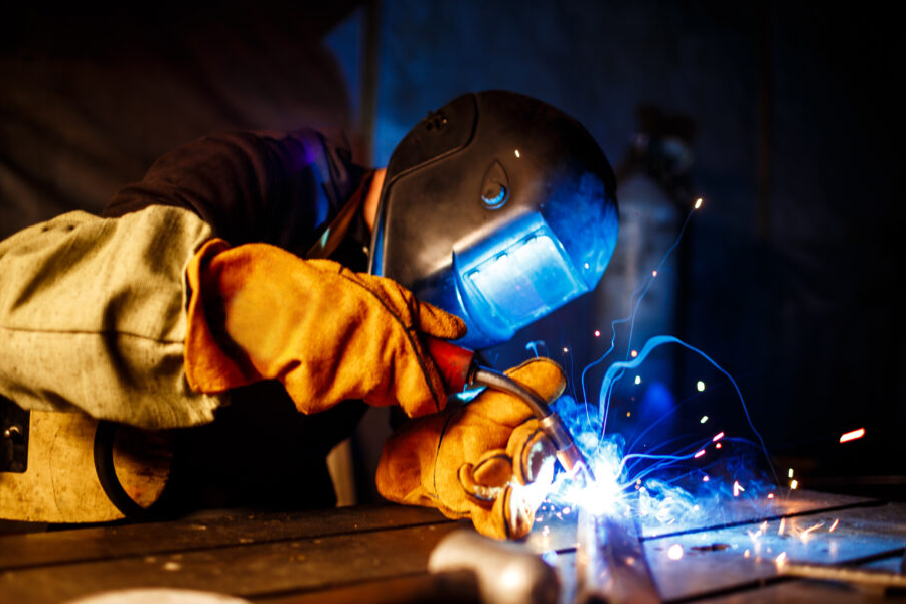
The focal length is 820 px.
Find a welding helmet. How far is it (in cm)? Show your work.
Position in the image: (495, 212)
Edge pixels: (396, 281), (596, 144)
Apparent size = √((596 - 396)² + (281 - 144)²) = 242 px
True size ≈ 28.7 cm
Depth = focal length × true size / apparent size = 820 × 28.7 / 242 = 97.2 cm
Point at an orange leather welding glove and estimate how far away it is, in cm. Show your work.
Position in the image: (309, 330)
Edge pixels: (190, 301), (435, 367)
Apparent size = √((435 - 190)² + (367 - 301)²) = 254 px
True size ≈ 21.5 cm
Depth = focal length × true size / apparent size = 820 × 21.5 / 254 = 69.4 cm
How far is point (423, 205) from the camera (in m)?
0.981
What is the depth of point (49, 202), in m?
1.269
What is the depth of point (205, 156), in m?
1.011
